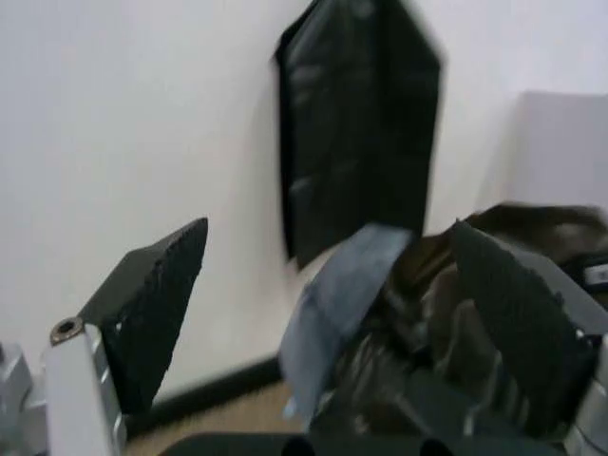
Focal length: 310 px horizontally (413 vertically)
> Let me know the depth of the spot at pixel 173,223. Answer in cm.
45.4 cm
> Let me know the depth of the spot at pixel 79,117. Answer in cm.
37.3 cm
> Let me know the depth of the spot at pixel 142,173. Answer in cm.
42.0 cm
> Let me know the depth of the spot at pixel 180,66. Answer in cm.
41.6 cm
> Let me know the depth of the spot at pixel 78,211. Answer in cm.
39.2 cm
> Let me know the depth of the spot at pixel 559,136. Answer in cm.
64.6 cm
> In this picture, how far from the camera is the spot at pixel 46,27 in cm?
34.2 cm
